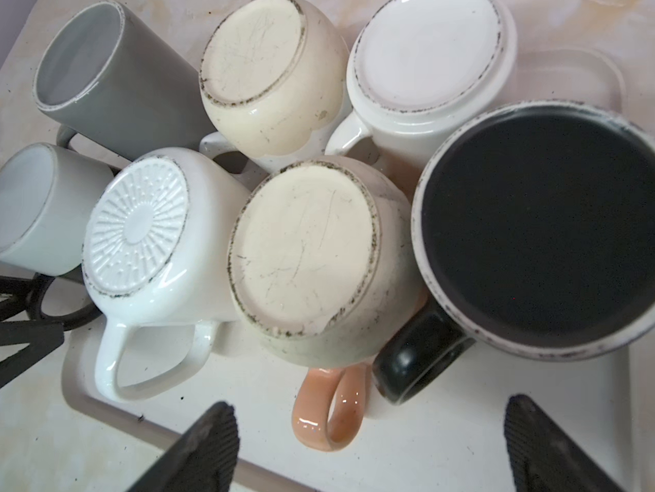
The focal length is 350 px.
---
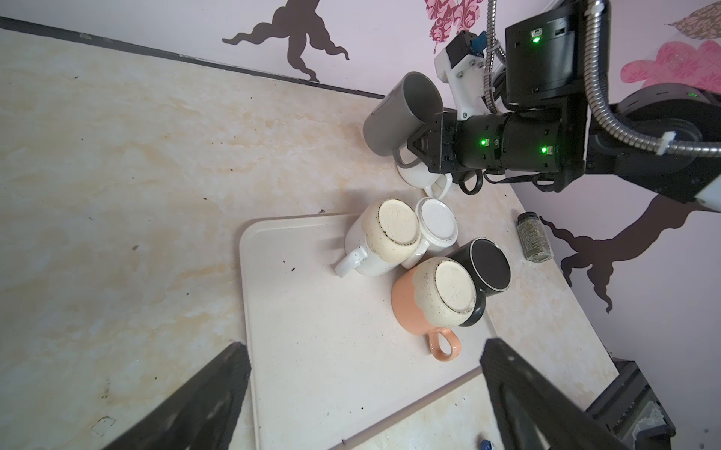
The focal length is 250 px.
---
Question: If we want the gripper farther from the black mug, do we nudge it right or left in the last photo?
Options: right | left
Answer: left

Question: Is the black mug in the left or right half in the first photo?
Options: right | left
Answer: right

